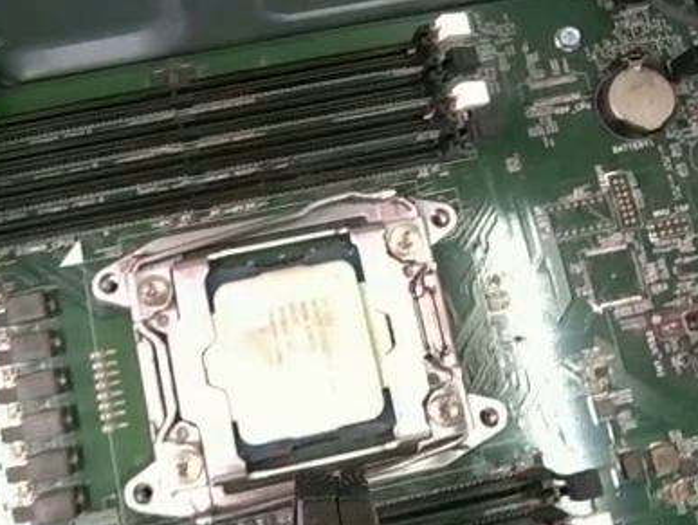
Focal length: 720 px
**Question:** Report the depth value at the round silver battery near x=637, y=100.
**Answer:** 21.2cm

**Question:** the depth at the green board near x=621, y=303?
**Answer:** 20.9cm

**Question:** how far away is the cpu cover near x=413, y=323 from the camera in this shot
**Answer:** 19.5cm

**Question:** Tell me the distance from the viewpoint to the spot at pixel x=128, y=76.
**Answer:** 20.1cm

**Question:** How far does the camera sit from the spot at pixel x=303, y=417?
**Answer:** 18.7cm

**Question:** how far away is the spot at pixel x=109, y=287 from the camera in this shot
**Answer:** 19.4cm

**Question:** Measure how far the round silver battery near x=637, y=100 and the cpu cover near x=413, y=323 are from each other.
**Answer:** 9.4cm

